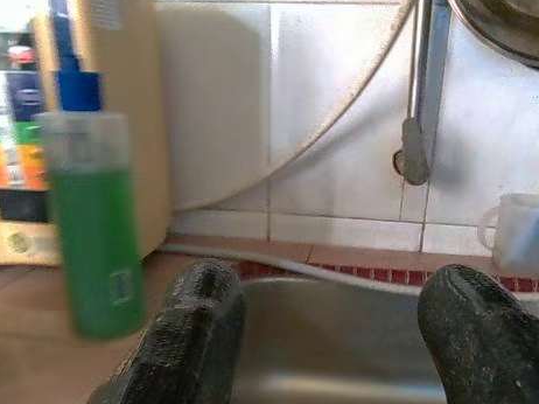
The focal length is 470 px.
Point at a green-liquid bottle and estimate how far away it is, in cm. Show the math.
Position in the image: (88, 158)
Opposite edges: (80, 112), (116, 336)
Apparent size = sqrt((116 - 80)^2 + (336 - 112)^2) = 227 px
Physical size: about 16.6 cm
Distance = focal length * physical size / apparent size = 470 * 16.6 / 227 = 34.4 cm
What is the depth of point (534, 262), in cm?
49.5
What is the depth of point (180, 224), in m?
0.595
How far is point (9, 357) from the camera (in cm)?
34.1
